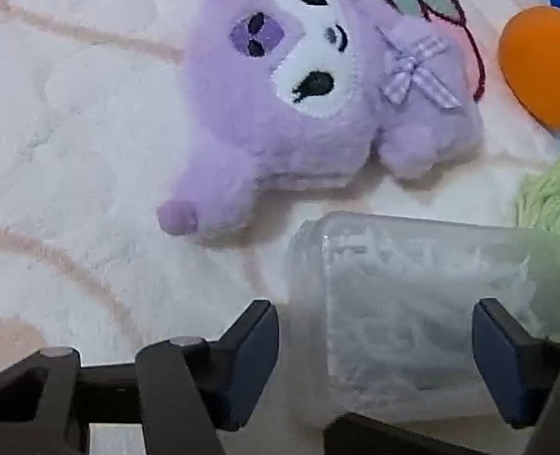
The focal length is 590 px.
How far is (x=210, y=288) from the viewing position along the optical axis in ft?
0.55

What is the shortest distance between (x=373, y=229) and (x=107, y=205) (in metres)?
0.07

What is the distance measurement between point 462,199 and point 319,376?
0.09 metres

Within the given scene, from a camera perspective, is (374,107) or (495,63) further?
(495,63)

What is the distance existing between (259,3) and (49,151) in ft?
0.24

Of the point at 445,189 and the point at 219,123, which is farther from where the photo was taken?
the point at 445,189

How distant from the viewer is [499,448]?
17.9 cm

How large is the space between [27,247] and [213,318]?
5.5 centimetres

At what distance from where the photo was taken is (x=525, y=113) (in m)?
0.23

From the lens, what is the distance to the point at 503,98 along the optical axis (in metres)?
0.23

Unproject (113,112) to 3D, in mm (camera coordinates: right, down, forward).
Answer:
(-51, -34, 173)

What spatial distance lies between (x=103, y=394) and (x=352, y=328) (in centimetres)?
7.5

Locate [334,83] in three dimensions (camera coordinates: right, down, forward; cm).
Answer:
(1.5, -4.0, 16.4)

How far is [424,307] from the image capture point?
0.16 metres

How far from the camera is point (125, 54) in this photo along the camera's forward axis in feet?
0.59

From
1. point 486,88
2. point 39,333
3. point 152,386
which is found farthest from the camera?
point 486,88

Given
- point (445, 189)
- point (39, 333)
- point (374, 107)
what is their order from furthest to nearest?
point (445, 189) > point (374, 107) > point (39, 333)

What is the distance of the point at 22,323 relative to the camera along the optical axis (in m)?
0.15

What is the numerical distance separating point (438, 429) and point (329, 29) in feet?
0.41

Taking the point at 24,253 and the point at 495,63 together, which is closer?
the point at 24,253

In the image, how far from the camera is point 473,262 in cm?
16.7

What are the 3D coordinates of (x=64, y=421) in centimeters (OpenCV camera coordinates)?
(-3.1, 2.8, 7.8)

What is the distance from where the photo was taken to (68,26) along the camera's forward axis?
176 millimetres
